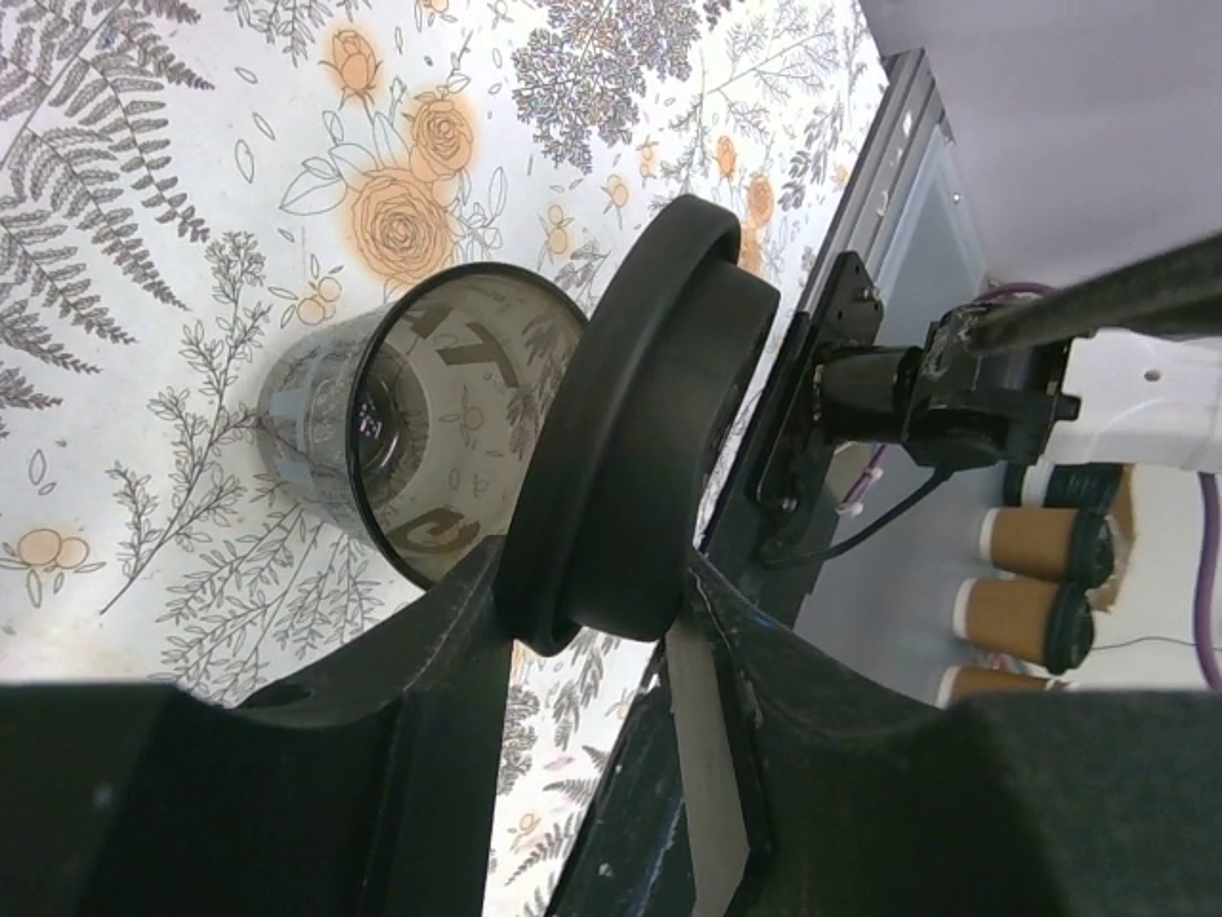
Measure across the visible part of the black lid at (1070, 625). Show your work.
Physical size: about 7.6 cm
Edge pixels: (1070, 583), (1070, 667)
Apparent size = 667 - 583 = 84 px
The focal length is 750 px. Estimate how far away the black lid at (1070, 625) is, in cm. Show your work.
Depth = focal length * physical size / apparent size = 750 * 7.6 / 84 = 67.9 cm
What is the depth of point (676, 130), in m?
0.379
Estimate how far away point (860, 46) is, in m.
0.509
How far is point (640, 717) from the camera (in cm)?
40.2
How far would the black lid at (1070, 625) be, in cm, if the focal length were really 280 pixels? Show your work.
Depth = focal length * physical size / apparent size = 280 * 7.6 / 84 = 25.3 cm
